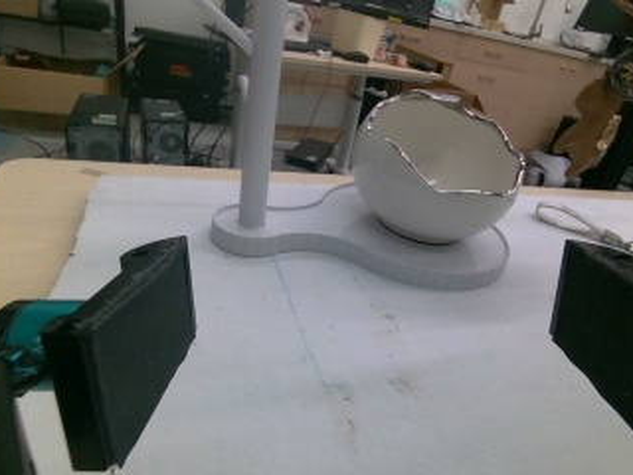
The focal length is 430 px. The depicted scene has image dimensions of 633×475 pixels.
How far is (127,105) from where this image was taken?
5.247 ft

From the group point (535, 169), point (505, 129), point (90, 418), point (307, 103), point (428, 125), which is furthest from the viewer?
point (505, 129)

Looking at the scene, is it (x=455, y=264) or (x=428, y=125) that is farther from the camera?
(x=428, y=125)

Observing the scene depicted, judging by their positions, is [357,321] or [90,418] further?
[357,321]

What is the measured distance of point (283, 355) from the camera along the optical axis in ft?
0.764

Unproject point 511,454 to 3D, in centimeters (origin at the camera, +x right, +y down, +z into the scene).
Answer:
(9.3, 10.3, 19.9)

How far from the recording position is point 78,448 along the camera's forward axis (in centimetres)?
6.3

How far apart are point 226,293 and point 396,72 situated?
4.962 feet

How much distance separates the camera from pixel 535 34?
332.9cm

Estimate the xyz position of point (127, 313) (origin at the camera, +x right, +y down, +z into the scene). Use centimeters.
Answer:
(-2.9, 1.2, 6.8)

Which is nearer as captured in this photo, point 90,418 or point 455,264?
point 90,418

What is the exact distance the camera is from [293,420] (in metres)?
0.198

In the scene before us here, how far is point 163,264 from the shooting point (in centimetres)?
7.9

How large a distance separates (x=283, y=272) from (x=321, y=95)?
1.856 meters

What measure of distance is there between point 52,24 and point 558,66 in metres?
3.285

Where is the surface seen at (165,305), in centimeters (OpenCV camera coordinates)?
(-2.8, 1.2, 7.9)

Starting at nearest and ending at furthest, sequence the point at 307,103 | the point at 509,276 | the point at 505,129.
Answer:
1. the point at 509,276
2. the point at 307,103
3. the point at 505,129

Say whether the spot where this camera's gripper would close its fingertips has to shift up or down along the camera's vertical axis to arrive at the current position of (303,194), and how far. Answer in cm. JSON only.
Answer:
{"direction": "up", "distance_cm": 4.6}

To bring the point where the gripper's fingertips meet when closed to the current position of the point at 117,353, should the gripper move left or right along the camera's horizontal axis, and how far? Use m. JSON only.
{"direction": "left", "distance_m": 0.043}

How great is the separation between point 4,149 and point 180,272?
2323 mm

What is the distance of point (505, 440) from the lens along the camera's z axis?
20.5cm

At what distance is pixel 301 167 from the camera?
2365mm

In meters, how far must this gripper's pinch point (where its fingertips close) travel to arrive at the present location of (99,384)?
0.070

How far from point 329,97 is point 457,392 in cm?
199.8

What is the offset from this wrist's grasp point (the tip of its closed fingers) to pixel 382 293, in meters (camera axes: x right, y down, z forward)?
(0.033, 0.032, 0.186)

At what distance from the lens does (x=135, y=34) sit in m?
2.492

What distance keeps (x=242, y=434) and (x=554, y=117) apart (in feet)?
12.293
